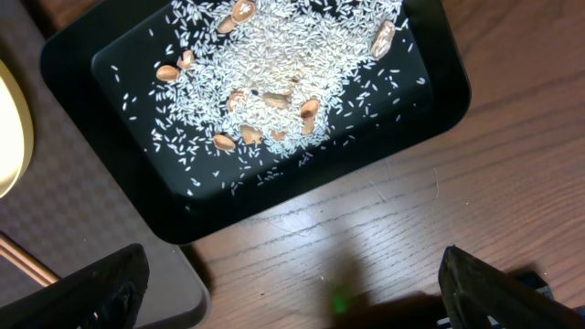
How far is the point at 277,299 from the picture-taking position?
0.320m

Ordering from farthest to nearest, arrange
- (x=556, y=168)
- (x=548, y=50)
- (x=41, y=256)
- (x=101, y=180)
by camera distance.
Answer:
(x=41, y=256) > (x=101, y=180) > (x=556, y=168) > (x=548, y=50)

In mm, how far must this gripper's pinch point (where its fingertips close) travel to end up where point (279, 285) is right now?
239

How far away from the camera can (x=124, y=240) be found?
30.8cm

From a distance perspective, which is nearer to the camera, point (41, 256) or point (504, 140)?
point (504, 140)

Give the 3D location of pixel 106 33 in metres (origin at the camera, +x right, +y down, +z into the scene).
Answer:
(-0.144, -0.102, 0.230)

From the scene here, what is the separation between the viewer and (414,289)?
30.1 centimetres

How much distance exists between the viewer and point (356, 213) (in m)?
0.278

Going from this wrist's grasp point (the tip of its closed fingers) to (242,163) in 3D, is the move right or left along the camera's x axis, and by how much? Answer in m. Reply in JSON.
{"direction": "left", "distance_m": 0.042}

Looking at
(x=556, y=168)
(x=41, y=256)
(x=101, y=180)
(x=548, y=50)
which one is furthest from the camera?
(x=41, y=256)

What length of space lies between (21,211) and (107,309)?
1.076 ft

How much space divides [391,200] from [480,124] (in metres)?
0.096

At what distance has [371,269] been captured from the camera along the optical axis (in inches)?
11.71

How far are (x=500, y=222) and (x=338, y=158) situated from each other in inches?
6.40

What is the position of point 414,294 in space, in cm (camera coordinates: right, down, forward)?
(12.8, 13.5, 30.3)

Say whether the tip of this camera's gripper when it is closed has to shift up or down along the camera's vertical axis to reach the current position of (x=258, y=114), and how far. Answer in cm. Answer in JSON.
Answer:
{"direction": "up", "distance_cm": 7.5}

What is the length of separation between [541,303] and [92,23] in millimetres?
279

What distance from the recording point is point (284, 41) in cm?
22.9

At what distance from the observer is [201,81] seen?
0.810 ft

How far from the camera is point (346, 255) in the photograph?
29.5 centimetres

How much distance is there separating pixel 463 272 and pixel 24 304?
105mm

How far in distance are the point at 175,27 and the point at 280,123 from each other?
113 mm

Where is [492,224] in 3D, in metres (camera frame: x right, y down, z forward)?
(0.186, 0.056, 0.270)

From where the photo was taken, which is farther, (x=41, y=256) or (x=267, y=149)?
(x=41, y=256)

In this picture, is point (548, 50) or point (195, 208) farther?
point (195, 208)

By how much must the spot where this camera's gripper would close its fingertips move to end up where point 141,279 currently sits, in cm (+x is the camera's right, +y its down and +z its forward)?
(-4.8, 0.3, 0.0)

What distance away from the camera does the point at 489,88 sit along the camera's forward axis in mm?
231
